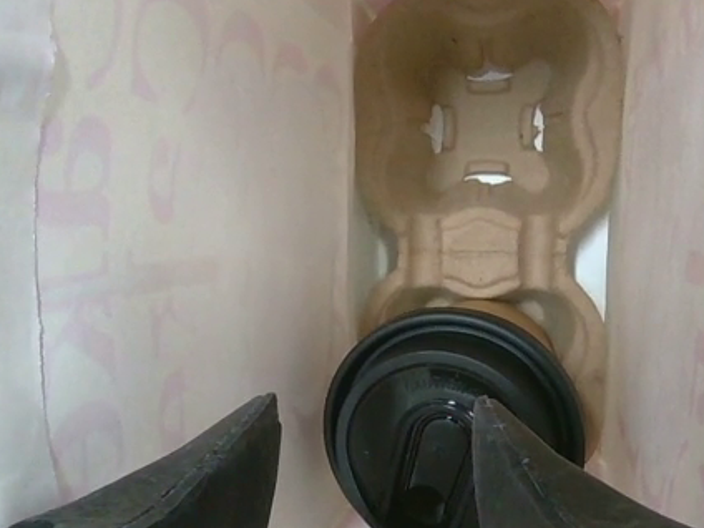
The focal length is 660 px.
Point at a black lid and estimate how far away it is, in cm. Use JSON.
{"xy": [404, 394], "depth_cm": 20.2}
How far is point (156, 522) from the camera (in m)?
0.078
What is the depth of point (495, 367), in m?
0.199
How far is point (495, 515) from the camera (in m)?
0.115
